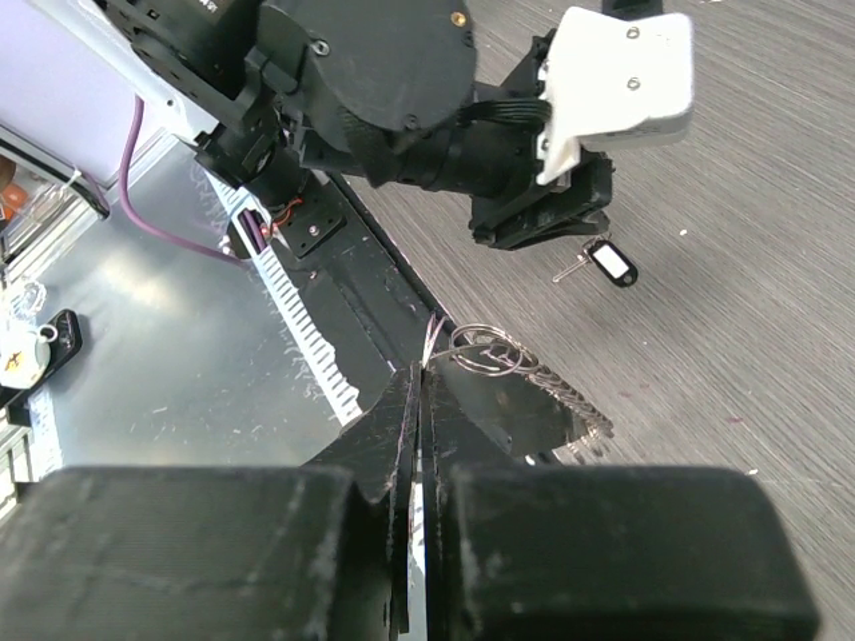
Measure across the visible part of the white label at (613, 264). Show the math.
Real span ≈ 2.9 cm
Endpoints: (599, 249), (623, 274)
Apparent span = √((623 − 599)² + (274 − 249)²) = 35 px
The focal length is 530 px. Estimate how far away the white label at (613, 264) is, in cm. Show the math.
Distance from the camera = focal length × real span / apparent span = 530 × 2.9 / 35 = 43.9 cm
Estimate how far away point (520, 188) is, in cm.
25.8
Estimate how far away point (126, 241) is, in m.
0.726
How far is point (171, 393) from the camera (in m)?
0.583
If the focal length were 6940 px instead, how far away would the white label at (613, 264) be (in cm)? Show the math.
Distance from the camera = focal length × real span / apparent span = 6940 × 2.9 / 35 = 575.0 cm
